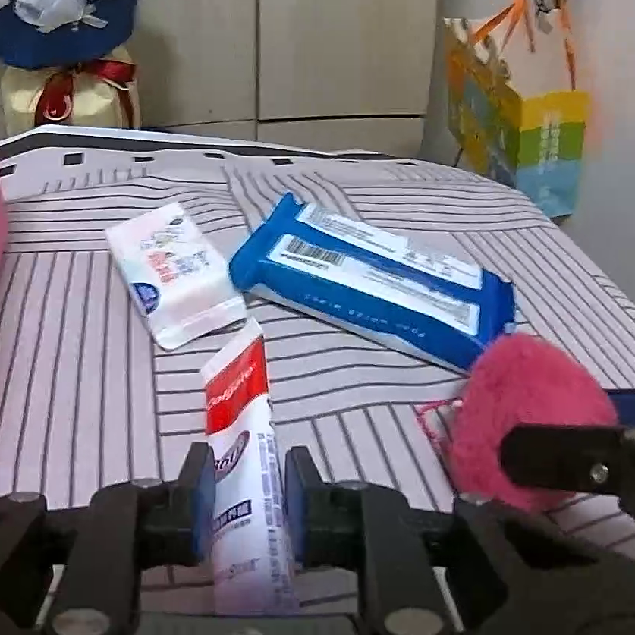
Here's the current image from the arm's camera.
Prompt: Suppose someone rolled the white tissue pack seen at <177, 275> directly at the blue wipes pack seen at <345, 271>. Would it head toward the left or right of the photo?
A) left
B) right
Response: B

Prompt: Suppose the image is cut in two down the middle and only the left piece is saved. Is the white tissue pack seen at <177, 275> in the saved piece?
A) yes
B) no
Response: A

